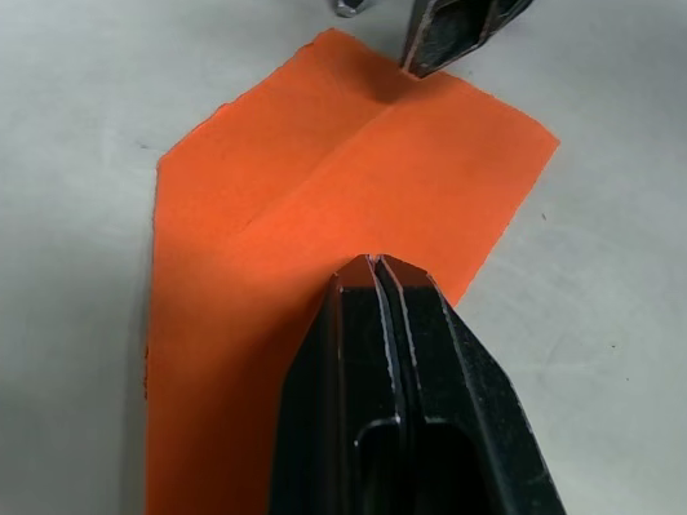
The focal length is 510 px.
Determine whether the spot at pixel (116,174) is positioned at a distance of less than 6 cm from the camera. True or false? false
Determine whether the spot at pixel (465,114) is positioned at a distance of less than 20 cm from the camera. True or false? true
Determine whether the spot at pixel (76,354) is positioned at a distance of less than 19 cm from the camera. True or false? true
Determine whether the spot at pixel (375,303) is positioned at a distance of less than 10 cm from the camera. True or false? true
